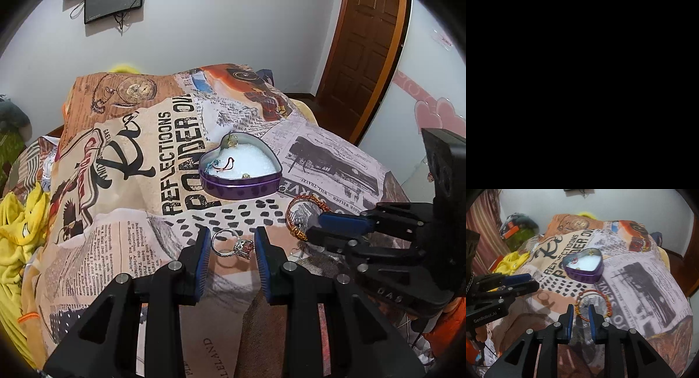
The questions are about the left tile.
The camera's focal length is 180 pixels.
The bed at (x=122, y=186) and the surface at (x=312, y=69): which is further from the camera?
the surface at (x=312, y=69)
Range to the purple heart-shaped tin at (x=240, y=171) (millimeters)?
approximately 215 millimeters
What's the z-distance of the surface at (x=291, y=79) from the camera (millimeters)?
approximately 1645 millimeters
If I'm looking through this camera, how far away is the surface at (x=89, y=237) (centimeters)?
approximately 12.6 centimeters
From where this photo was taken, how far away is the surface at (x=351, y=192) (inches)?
approximately 8.6 inches
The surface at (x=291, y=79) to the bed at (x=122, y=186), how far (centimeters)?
approximately 204.1 centimeters
